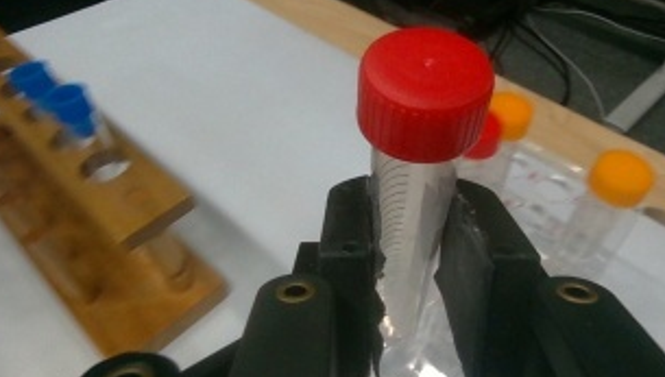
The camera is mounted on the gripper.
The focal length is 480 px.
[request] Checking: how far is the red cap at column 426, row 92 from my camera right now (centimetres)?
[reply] I'd say 5.7 centimetres.
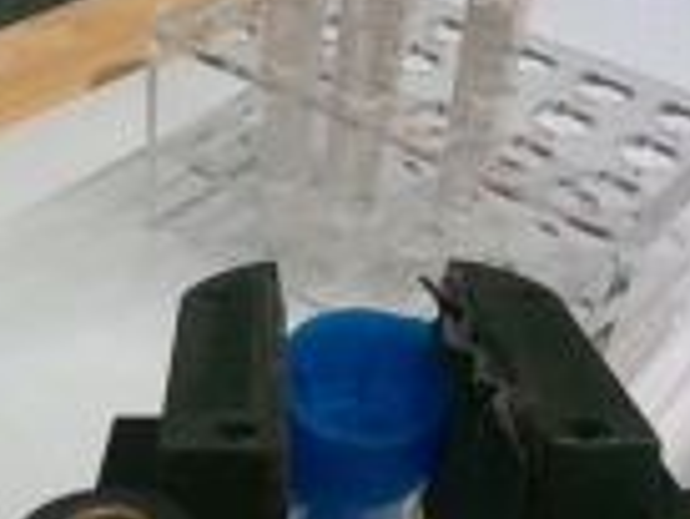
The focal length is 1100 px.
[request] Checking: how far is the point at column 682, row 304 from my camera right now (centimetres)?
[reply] I'd say 34.0 centimetres.
